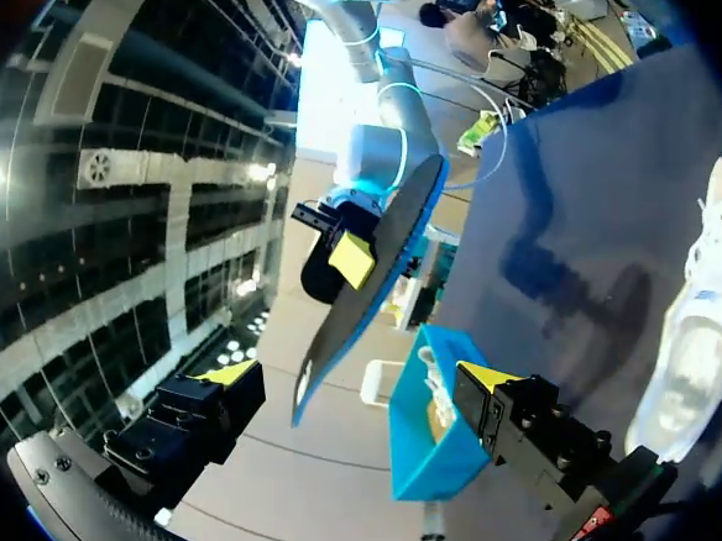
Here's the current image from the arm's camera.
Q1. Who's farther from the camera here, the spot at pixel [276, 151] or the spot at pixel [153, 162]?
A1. The spot at pixel [276, 151] is deeper.

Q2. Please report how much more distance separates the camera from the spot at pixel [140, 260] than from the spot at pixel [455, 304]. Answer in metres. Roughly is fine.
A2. It's 2.4 metres deeper.

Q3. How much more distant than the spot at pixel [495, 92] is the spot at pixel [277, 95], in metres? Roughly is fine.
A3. by 3.7 metres

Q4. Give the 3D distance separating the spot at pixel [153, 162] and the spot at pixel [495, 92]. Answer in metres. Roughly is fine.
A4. That's roughly 4.6 metres.

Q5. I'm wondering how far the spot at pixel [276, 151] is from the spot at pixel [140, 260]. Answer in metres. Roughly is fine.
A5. Close to 4.2 metres.

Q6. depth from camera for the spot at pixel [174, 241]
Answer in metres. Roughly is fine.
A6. I'd estimate 3.9 metres.

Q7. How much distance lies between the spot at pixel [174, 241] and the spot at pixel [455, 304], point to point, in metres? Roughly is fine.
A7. That's roughly 4.9 metres.

